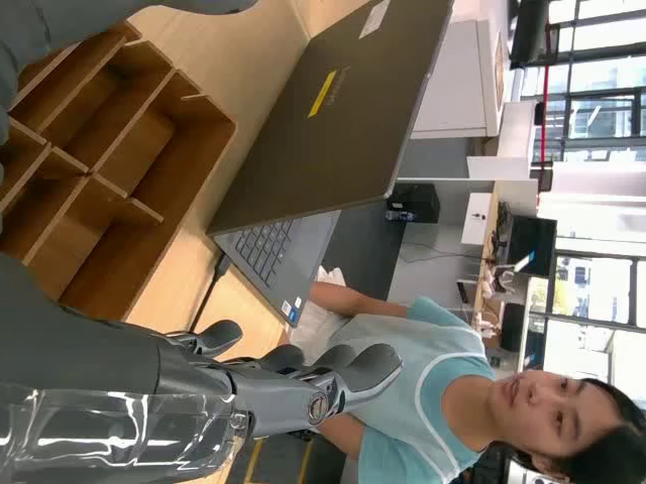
deeper object, the surface at x=118, y=94 vs the surface at x=480, y=384:
The surface at x=480, y=384.
real distance the surface at x=419, y=392 to the seated person seen at x=431, y=413:
0.04 m.
the seated person seen at x=431, y=413 depth from viewpoint:
0.84 m.
the surface at x=413, y=239 camera depth:
3.12 m.
